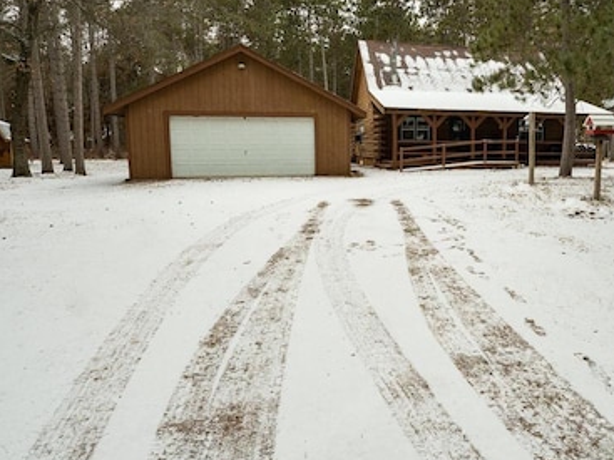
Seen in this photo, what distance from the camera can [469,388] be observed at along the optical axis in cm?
283

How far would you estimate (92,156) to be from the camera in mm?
37304

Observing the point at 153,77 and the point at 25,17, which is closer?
the point at 25,17

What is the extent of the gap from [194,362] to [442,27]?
3490cm

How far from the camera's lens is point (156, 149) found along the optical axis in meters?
16.1

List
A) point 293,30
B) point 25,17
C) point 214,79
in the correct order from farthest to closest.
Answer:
point 293,30, point 25,17, point 214,79

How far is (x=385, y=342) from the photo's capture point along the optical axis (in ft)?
11.5

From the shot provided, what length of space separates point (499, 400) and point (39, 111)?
2188 cm

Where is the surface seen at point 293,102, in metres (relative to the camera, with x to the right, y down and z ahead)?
(-0.36, -4.45, 16.31)

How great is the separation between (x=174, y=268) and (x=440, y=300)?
115 inches

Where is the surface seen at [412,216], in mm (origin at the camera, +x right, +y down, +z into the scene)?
(1901, -248, 8103)

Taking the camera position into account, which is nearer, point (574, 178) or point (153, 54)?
point (574, 178)

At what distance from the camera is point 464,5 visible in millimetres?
30939

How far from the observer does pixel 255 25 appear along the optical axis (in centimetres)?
3063

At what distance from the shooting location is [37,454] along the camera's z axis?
8.72 feet

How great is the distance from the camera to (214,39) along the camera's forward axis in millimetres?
35958

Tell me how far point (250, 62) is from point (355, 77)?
1090 cm

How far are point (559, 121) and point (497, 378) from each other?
22.2 meters

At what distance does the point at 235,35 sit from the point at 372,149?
18111mm

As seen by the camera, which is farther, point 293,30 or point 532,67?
point 293,30

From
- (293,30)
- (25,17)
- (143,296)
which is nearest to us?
(143,296)

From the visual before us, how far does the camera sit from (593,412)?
251 centimetres

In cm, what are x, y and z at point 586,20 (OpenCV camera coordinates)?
(742, -559, 1090)
